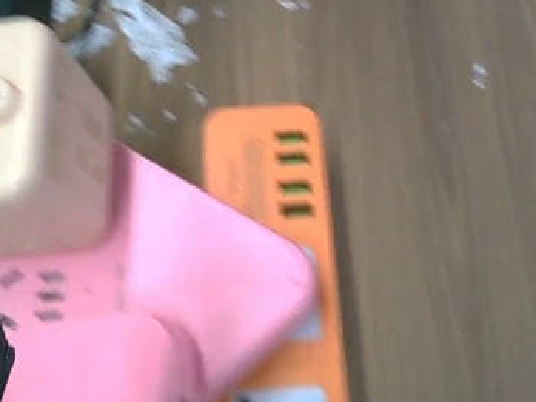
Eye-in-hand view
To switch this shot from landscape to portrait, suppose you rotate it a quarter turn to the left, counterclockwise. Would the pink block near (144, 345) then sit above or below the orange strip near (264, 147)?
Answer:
Below
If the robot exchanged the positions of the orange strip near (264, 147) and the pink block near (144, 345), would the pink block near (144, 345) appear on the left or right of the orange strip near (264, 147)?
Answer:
Right
